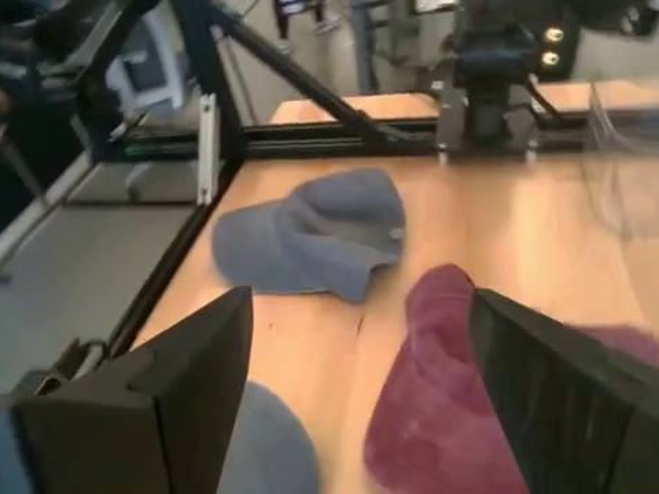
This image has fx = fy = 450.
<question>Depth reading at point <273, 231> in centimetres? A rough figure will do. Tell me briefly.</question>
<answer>About 46 cm.</answer>
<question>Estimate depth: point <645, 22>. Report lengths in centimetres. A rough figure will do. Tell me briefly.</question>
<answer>Maybe 34 cm.</answer>
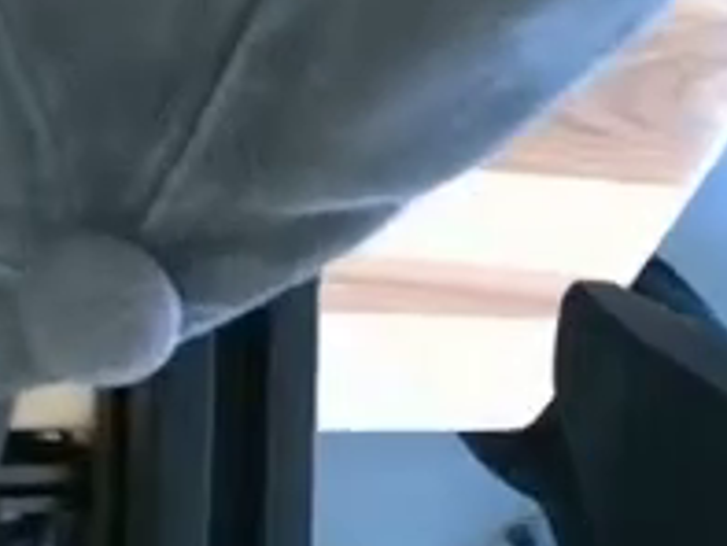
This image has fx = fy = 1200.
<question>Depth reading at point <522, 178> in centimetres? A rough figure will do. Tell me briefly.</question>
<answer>About 26 cm.</answer>
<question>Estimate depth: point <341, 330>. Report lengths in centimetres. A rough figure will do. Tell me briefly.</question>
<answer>Maybe 28 cm.</answer>
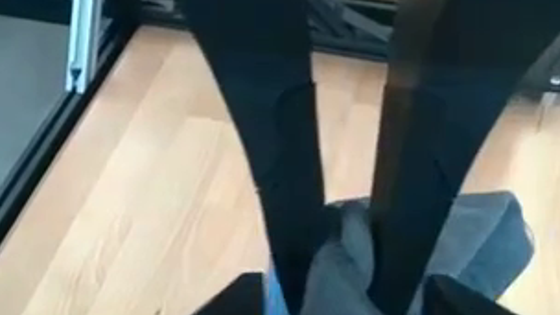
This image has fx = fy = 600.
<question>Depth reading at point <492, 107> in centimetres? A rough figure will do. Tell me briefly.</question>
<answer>About 9 cm.</answer>
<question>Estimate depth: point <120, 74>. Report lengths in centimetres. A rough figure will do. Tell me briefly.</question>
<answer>Maybe 59 cm.</answer>
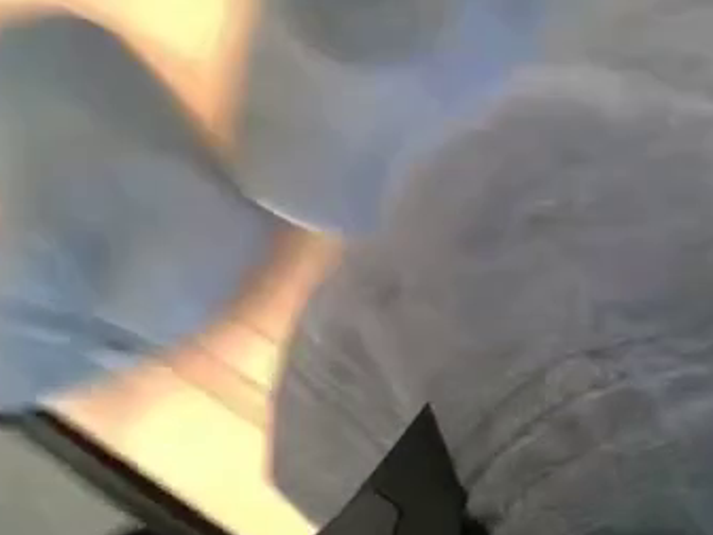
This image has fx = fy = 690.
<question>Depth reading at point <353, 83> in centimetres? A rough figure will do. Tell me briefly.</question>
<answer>About 31 cm.</answer>
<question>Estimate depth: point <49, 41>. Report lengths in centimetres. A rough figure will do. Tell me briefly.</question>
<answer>Maybe 40 cm.</answer>
